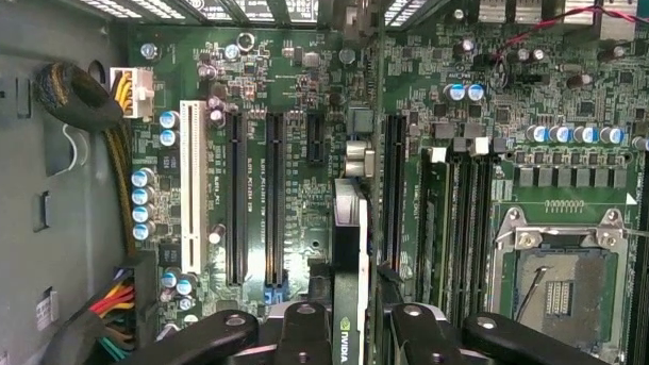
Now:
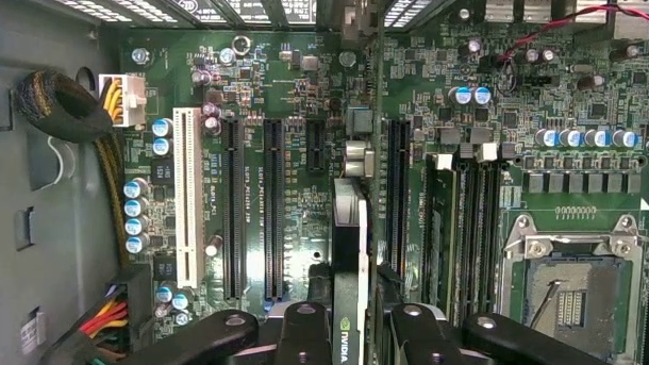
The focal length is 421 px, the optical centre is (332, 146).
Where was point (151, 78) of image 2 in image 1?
[159, 72]
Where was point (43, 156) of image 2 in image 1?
[58, 144]
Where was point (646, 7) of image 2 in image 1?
[630, 10]
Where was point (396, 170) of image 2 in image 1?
[392, 163]
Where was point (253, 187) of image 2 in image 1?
[255, 178]
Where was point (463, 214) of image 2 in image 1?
[456, 206]
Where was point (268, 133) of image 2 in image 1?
[270, 126]
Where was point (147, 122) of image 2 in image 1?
[154, 115]
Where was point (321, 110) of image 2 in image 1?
[322, 104]
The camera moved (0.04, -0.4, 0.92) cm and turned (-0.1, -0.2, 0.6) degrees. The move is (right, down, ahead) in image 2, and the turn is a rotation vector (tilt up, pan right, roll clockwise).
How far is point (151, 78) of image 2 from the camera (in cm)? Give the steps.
Match in image 1: (159, 72)
Lens distortion: small
Without the rotation = (159, 72) rotated by (0.1, 0.2, -0.6) degrees = (160, 73)
Disparity in x = 160 − 151 = 9 px, too small to triangulate
Depth ≈ 20.2 cm
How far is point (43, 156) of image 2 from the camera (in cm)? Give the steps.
Match in image 1: (58, 144)
Lens distortion: small
Without the rotation = (58, 144) rotated by (0.1, 0.2, -0.6) degrees = (60, 146)
Disparity in x = 60 − 43 = 17 px
Pixels from centre = 60 − 332 = -272 px
Depth = (focal length × move right − pixels from centre × move ahead) ÷ disparity = (421 × 0.04 − (-272) × 0.92) ÷ 17 = (16.84 − (-250.24)) ÷ 17 = 267.08 ÷ 17 = 15.7 cm
